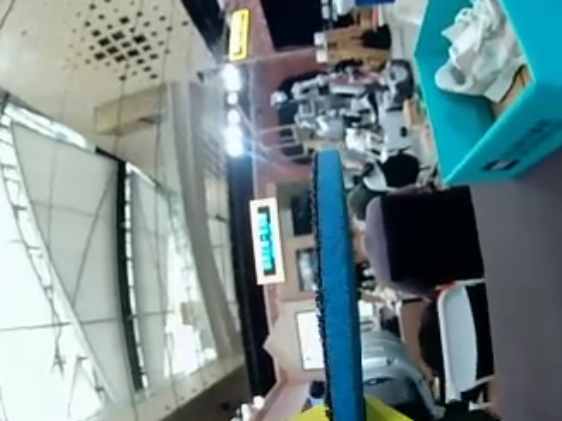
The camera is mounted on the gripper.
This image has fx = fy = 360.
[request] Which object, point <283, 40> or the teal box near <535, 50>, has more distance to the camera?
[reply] point <283, 40>
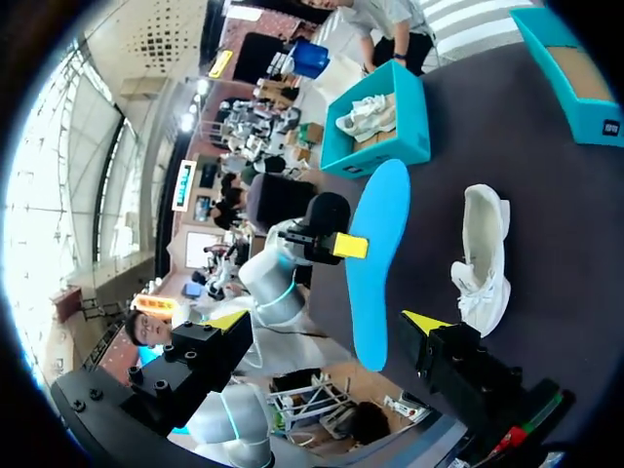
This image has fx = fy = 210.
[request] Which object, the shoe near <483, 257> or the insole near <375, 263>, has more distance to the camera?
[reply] the shoe
